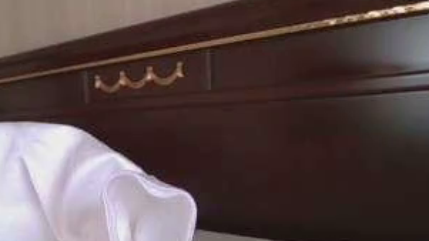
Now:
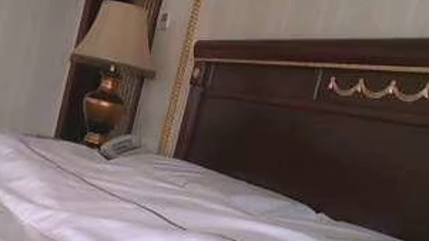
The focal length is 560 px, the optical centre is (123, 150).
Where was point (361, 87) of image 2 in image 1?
[124, 80]
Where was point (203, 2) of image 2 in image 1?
out of view
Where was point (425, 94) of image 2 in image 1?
[179, 74]
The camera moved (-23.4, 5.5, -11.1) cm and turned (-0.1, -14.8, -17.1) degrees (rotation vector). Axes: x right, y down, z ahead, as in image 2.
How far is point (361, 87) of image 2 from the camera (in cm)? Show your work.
Match in image 1: (124, 80)
Lens distortion: small
With the camera's turn undone = (124, 80) rotated by (0.1, 14.8, 17.1) degrees = (292, 102)
Shift in x = 292 - 361 = -69 px
Pixels from centre = 292 - 123 = 169 px
Depth = (focal length * move right - pixels from centre * move ahead) / shift = (560 * (-23.4) - 169 * (-11.1)) / (-69) = (-13104 - (-1875.9)) / (-69) = -11228.1 / (-69) = 162.7 cm
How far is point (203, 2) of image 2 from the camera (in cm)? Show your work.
Match in image 1: out of view, so can't triangulate
Depth ≈ 255.2 cm
